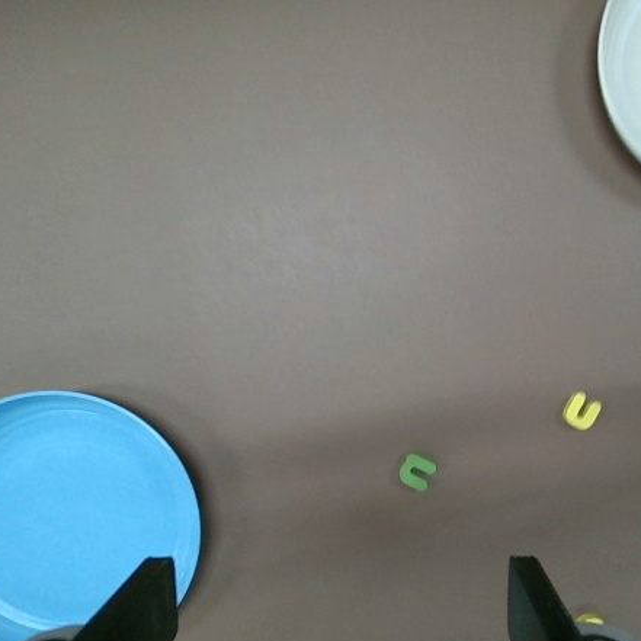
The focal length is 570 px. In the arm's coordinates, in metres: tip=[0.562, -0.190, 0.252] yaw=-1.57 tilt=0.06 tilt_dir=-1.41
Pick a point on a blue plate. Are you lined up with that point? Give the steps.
Blue plate: at (47, 493)
Where the gripper would land: (346, 412)
Gap right in the picture ≈ -0.218 m
Gap up in the picture ≈ -0.052 m
Picture right, in the arm's axes = (cos(yaw), sin(yaw)) = (cos(-1.57), sin(-1.57)) = (0.001, -1.000)
Picture up, in the arm's axes = (-sin(yaw), cos(yaw)) = (1.000, 0.001)
Move = gap right × picture right + gap up × picture up = -0.218 × (0.001, -1.000) + (-0.052) × (1.000, 0.001) = (-0.052, 0.218) m
Goal = tip + move = (0.562, -0.190) + (-0.052, 0.218) = (0.510, 0.028) m
Distance to move = √((-0.052)² + 0.218²) = 0.224 m
Lined up (within 0.02 m)? 0.224 ≥ 0.02, so no
